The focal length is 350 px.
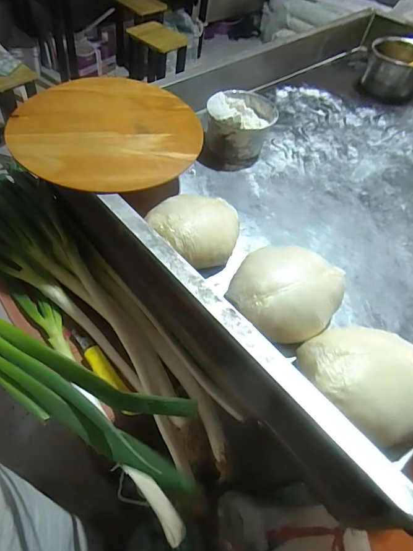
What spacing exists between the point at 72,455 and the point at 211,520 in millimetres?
498

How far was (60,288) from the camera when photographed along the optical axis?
0.627 meters

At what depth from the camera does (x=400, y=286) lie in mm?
679

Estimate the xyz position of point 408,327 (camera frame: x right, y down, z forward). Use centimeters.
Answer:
(31.6, 8.3, 62.8)

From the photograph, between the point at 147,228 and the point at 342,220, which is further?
the point at 342,220

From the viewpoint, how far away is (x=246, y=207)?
2.433 feet

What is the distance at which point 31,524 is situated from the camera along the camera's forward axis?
408mm

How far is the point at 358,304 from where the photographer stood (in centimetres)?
64.2

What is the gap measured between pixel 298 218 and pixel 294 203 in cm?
4.5

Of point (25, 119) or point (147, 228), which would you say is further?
point (25, 119)

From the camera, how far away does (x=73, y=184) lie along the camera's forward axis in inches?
21.84

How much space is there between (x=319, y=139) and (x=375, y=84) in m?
0.355

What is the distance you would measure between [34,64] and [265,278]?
258.3 cm

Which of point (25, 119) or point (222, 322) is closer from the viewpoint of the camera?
point (222, 322)

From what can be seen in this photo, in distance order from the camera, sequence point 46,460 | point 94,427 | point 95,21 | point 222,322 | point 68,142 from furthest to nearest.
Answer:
point 95,21 > point 46,460 > point 68,142 > point 222,322 > point 94,427

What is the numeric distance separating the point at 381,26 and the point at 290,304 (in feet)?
4.196

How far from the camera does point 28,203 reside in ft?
2.275

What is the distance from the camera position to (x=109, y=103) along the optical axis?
0.705 m

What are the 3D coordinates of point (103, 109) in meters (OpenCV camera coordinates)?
(-0.214, -0.339, 0.693)

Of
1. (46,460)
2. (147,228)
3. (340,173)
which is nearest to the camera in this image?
(147,228)

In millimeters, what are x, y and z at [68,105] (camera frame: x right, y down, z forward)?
(-285, -349, 686)

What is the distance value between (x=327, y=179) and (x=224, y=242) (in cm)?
37.1

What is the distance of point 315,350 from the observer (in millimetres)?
498
